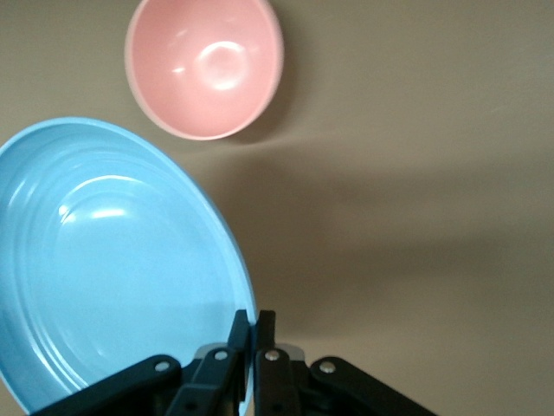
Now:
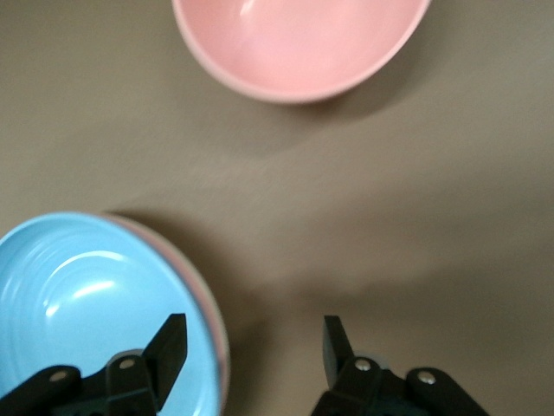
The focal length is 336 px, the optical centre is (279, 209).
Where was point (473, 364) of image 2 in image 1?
[281, 301]
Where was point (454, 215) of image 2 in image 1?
[288, 215]
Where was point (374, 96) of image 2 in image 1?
[255, 130]
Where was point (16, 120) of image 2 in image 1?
[19, 83]
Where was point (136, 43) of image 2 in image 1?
[109, 51]
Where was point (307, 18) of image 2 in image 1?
[221, 69]
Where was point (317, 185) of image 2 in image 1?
[211, 178]
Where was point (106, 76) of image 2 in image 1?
[85, 69]
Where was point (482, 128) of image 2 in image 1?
[314, 167]
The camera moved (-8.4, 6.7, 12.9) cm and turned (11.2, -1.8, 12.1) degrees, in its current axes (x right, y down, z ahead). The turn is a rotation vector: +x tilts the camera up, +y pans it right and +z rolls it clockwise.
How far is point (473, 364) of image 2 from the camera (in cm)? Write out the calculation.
Match in image 1: (281, 301)
Lens distortion: small
Without the rotation = (281, 301) rotated by (-11.2, 1.8, -12.1) degrees = (320, 372)
Parallax in x = 320 − 473 = -153 px
Pixels from centre = 320 − 279 = 41 px
Depth = (focal length × move right − pixels from centre × move ahead) / parallax = (336 × (-8.4) − 41 × 12.9) / (-153) = (-2822.4 − 528.9) / (-153) = -3351.3 / (-153) = 21.9 cm
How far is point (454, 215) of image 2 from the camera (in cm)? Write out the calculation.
Match in image 1: (288, 215)
Lens distortion: small
Without the rotation = (288, 215) rotated by (-11.2, 1.8, -12.1) degrees = (307, 278)
Parallax in x = 307 − 454 = -147 px
Pixels from centre = 307 − 279 = 28 px
Depth = (focal length × move right − pixels from centre × move ahead) / parallax = (336 × (-8.4) − 28 × 12.9) / (-147) = (-2822.4 − 361.2) / (-147) = -3183.6 / (-147) = 21.7 cm
